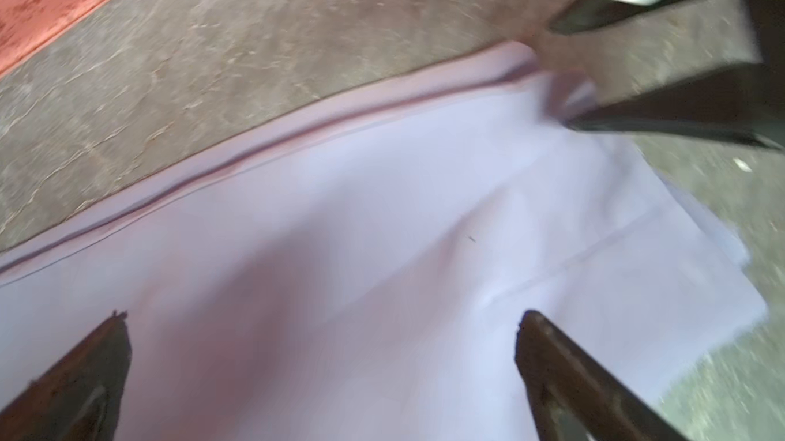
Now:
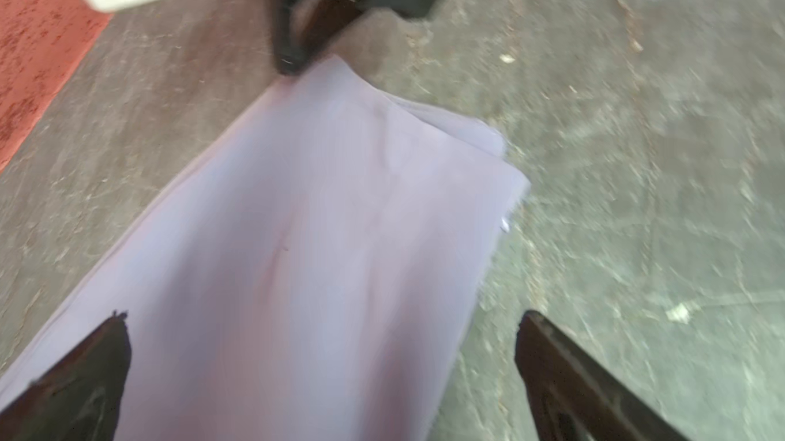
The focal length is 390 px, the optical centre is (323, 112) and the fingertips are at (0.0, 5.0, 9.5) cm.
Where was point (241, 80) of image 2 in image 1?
[427, 27]
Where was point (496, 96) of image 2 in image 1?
[717, 197]
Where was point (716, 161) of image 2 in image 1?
out of view
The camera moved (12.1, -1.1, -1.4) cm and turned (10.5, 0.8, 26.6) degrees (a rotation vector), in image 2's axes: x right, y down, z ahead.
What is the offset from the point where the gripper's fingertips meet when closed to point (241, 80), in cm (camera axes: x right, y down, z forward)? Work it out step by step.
In image 1: (427, 27)
Lens distortion: small
Corrected for the turn = (427, 27) rotated by (-10.5, -0.8, -26.6) degrees = (387, 63)
Parallax in x = 387 - 241 = 146 px
Pixels from centre = 387 - 323 = 64 px
Depth = (focal length * move right - pixels from centre * move ahead) / parallax = (390 * 12.1 - 64 * (-1.4)) / 146 = (4719 - (-89.6)) / 146 = 4808.6 / 146 = 32.9 cm
Right of the camera: about -6.9 cm
Down from the camera: about -2.5 cm
From the fingertips = (right, down, depth) - fingertips = (-6.9, -2.5, 32.9) - (0.0, 5.0, 9.5) = (-6.9, -7.5, 23.4) cm
Between the fingers? no
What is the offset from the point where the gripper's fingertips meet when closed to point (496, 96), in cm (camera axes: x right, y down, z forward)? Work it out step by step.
In image 1: (717, 197)
Lens distortion: small
Corrected for the turn = (717, 197) rotated by (-10.5, -0.8, -26.6) degrees = (724, 82)
Parallax in x = 724 - 496 = 228 px
Pixels from centre = 724 - 323 = 401 px
Depth = (focal length * move right - pixels from centre * move ahead) / parallax = (390 * 12.1 - 401 * (-1.4)) / 228 = (4719 - (-561.4)) / 228 = 5280.4 / 228 = 23.2 cm
Right of the camera = (x - centre x) * depth / focal length = (496 - 323) * 23.2 / 390 = 10.3 cm
Down from the camera = (y - centre y) * depth / focal length = (96 - 112) * 23.2 / 390 = -1.0 cm
From the fingertips = (right, down, depth) - fingertips = (10.3, -1.0, 23.2) - (0.0, 5.0, 9.5) = (10.3, -6.0, 13.7) cm
Between the fingers? no
